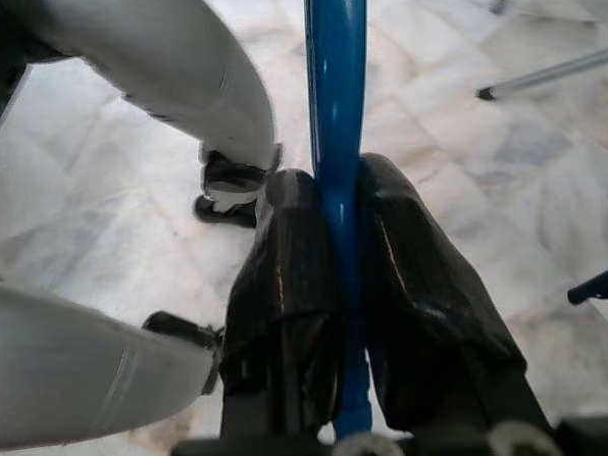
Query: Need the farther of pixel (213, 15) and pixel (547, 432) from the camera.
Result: Pixel (213, 15)
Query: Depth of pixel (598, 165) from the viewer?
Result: 0.894 metres
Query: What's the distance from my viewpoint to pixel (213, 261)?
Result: 0.789 metres
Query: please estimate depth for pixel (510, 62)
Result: 0.982 metres
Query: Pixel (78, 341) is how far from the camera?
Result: 0.244 metres
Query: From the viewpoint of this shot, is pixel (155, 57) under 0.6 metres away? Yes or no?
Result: Yes
